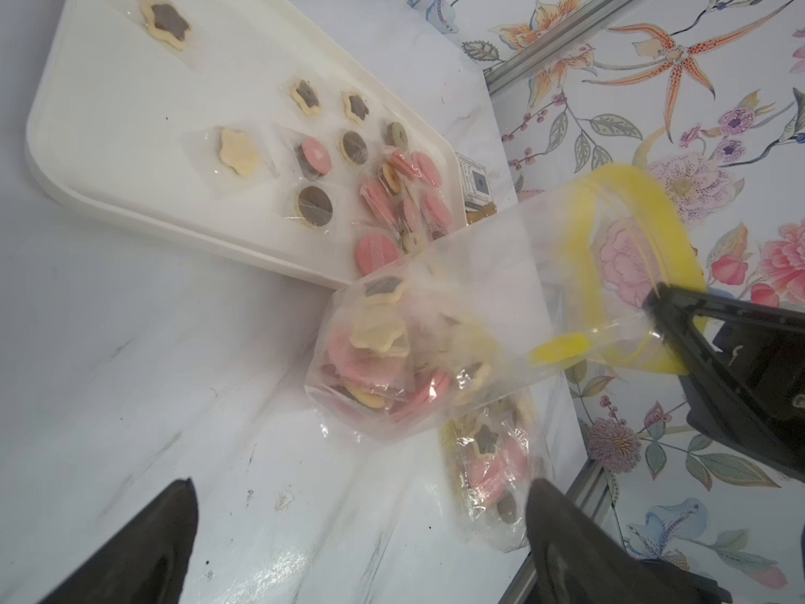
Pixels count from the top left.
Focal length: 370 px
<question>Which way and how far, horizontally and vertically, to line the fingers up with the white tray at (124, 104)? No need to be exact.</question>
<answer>left by 14cm, up by 8cm</answer>
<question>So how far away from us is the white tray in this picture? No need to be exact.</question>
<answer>21cm</answer>
